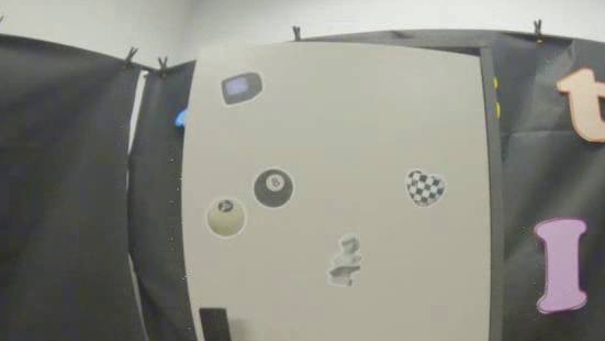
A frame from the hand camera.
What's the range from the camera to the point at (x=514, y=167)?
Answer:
83.8 centimetres
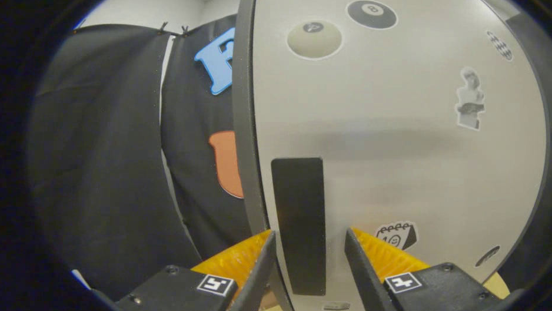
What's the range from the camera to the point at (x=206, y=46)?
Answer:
75.4 centimetres
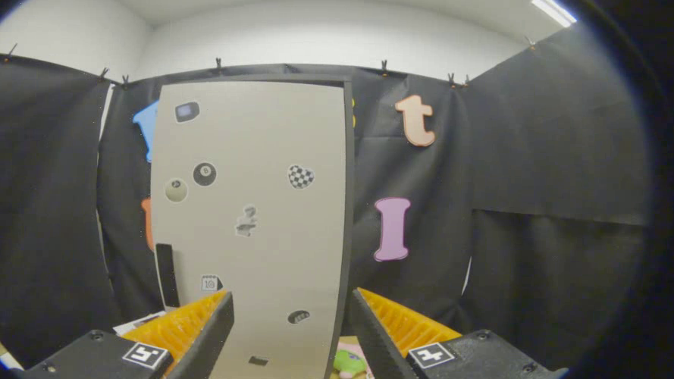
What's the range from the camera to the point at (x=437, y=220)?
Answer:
102.0 centimetres
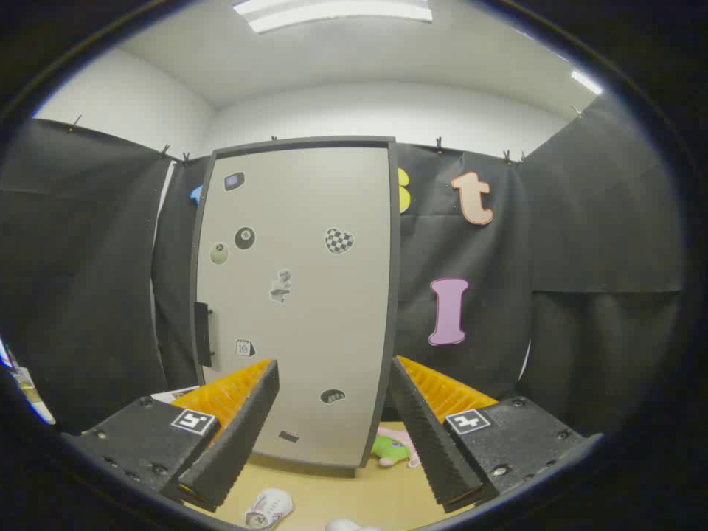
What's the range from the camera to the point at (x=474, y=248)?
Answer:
91.4 centimetres
